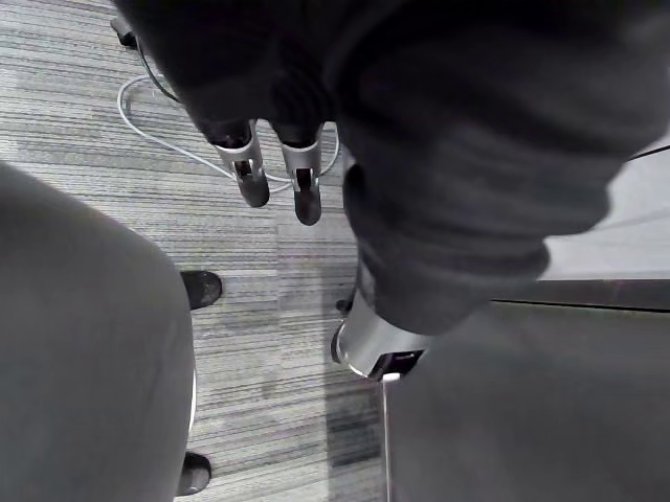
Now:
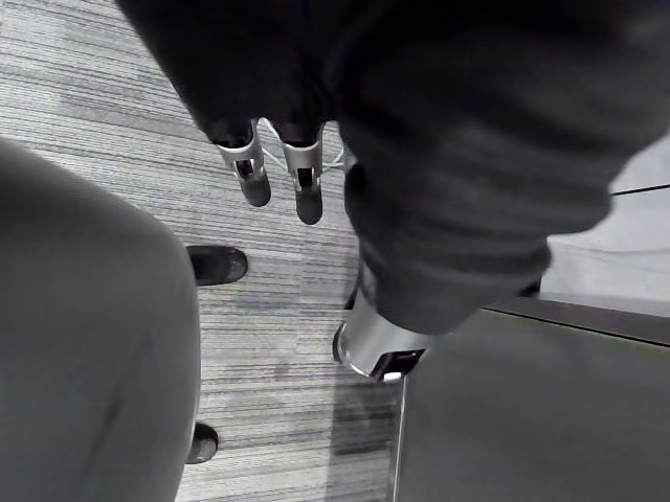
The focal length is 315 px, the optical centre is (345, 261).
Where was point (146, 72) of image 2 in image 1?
[100, 111]
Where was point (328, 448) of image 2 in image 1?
[325, 460]
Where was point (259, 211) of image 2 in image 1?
[228, 232]
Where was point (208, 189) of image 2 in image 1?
[175, 217]
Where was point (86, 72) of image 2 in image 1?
[40, 118]
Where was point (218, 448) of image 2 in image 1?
[211, 475]
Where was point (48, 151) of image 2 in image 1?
hidden
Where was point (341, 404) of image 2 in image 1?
[333, 414]
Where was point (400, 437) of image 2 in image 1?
[386, 437]
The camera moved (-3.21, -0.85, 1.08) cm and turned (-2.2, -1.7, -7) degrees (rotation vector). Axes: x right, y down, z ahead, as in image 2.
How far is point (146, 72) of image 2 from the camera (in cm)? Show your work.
Match in image 1: (100, 111)
Lens distortion: small
Corrected for the turn = (100, 111) rotated by (2.2, 1.7, 7) degrees = (130, 71)
Shift in x = 130 - 146 = -16 px
Pixels from centre = 130 - 345 = -215 px
Depth = (focal length * move right - pixels from centre * move ahead) / shift = (315 * (-3.21) - (-215) * 1.08) / (-16) = (-1011.15 - (-232.2)) / (-16) = -778.95 / (-16) = 48.7 cm
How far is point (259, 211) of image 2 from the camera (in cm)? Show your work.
Match in image 1: (228, 232)
Lens distortion: small
Corrected for the turn = (228, 232) rotated by (2.2, 1.7, 7) degrees = (243, 207)
Shift in x = 243 - 259 = -16 px
Pixels from centre = 243 - 345 = -102 px
Depth = (focal length * move right - pixels from centre * move ahead) / shift = (315 * (-3.21) - (-102) * 1.08) / (-16) = (-1011.15 - (-110.16)) / (-16) = -900.99 / (-16) = 56.3 cm
